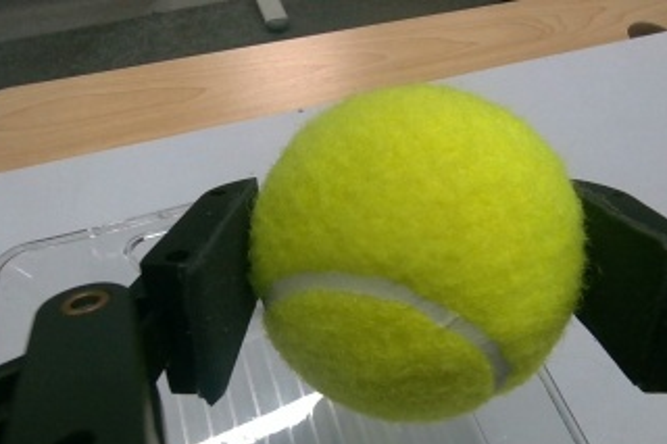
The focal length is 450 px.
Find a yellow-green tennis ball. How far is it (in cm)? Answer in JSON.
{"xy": [415, 251], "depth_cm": 6.0}
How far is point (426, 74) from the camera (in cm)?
36.5
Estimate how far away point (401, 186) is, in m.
0.061
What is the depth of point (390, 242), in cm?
6.0
